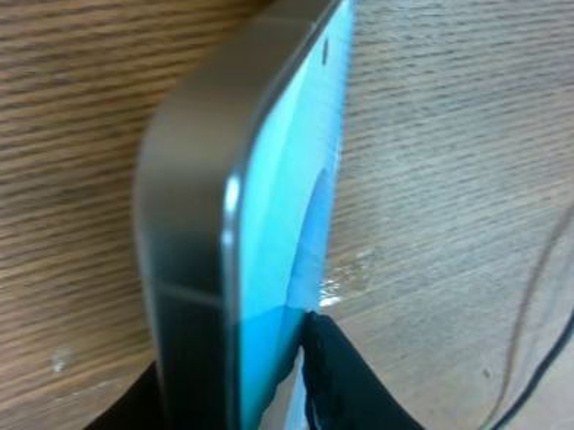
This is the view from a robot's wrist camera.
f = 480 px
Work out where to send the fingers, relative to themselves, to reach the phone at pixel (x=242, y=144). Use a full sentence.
Relative to the gripper's fingertips, the phone at pixel (x=242, y=144) is positioned 0.2 cm to the left, 5.2 cm up and 2.4 cm back.
